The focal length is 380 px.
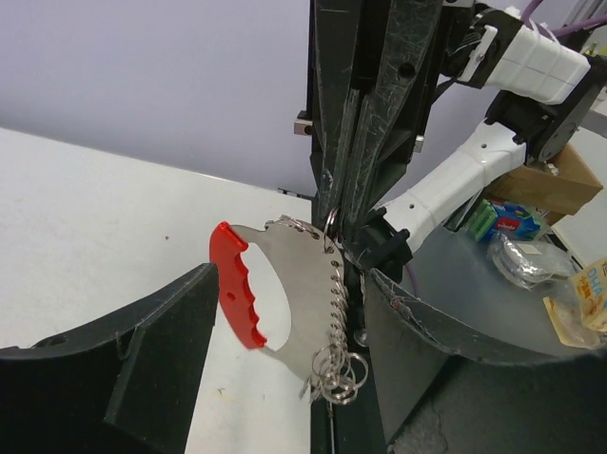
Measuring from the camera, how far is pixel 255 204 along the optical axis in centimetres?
70.3

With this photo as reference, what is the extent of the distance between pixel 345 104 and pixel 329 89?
0.011m

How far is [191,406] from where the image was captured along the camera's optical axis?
117mm

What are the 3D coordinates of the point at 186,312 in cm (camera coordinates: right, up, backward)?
(-3.4, -2.5, -10.9)

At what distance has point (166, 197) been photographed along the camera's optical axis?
65.1 centimetres

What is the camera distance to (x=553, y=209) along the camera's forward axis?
0.875 m

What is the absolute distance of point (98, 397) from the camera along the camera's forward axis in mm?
63

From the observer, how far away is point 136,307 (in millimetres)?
96

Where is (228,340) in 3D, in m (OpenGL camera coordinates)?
(-0.095, -0.145, -0.474)

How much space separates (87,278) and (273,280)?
25.3cm

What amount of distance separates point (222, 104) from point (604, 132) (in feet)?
2.279

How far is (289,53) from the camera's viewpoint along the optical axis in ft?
2.123

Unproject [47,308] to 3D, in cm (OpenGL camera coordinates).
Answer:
(-30.6, -9.7, -43.8)

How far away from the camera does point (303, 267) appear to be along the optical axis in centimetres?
18.3

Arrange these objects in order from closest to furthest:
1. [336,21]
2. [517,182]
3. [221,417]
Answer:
1. [336,21]
2. [221,417]
3. [517,182]

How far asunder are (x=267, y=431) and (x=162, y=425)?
1.167 ft

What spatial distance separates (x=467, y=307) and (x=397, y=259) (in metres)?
0.241

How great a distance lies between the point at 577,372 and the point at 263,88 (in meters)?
0.707

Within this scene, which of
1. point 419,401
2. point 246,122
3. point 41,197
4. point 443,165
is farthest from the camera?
point 246,122

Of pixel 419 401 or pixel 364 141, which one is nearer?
pixel 419 401

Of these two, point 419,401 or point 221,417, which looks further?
point 221,417

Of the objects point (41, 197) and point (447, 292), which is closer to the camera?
point (41, 197)

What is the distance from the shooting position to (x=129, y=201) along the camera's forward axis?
615 millimetres
